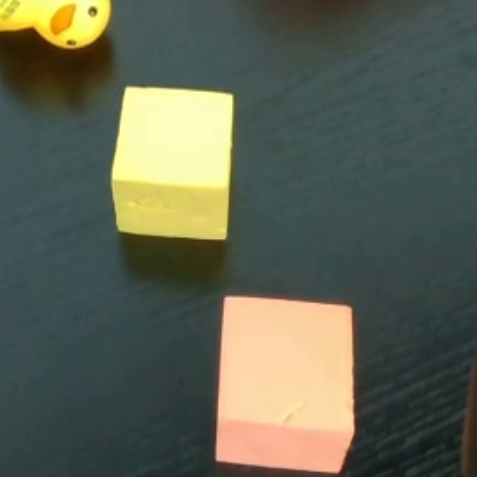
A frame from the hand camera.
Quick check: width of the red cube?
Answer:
I'd say 3.7 cm.
